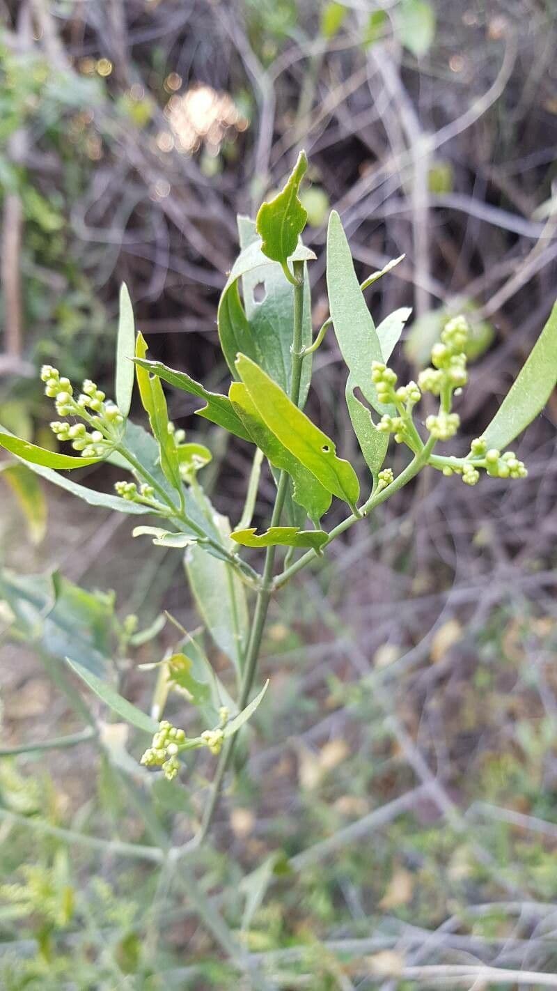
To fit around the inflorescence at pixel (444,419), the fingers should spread 1.2 in.
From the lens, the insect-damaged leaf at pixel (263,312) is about 8.0 in away.
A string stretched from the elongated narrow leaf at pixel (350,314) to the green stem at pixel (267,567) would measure 2.6 in.
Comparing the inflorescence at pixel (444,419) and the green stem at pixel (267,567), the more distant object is the green stem.
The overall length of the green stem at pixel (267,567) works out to 5.8 in.
